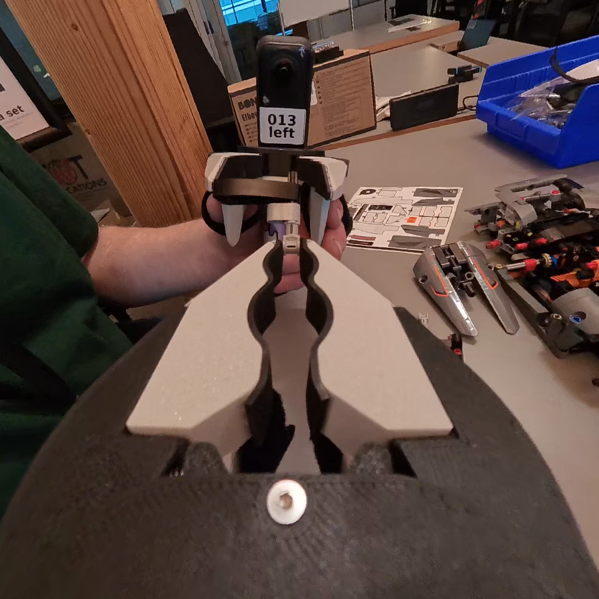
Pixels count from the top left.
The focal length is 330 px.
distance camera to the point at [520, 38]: 2.146 metres
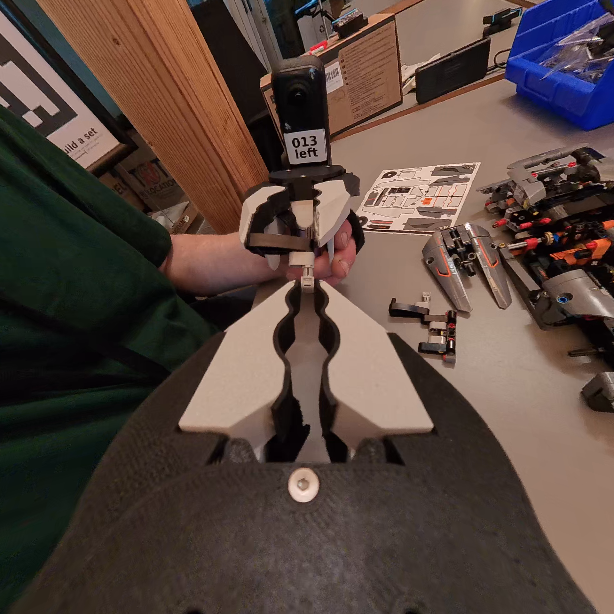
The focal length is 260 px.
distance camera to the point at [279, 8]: 4.341 metres
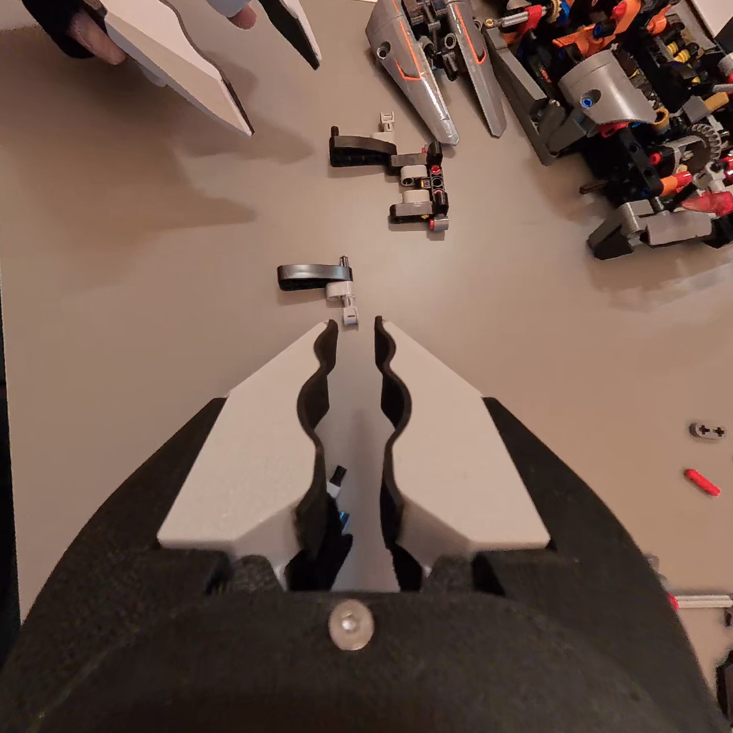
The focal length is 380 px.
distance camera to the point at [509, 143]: 0.234 metres
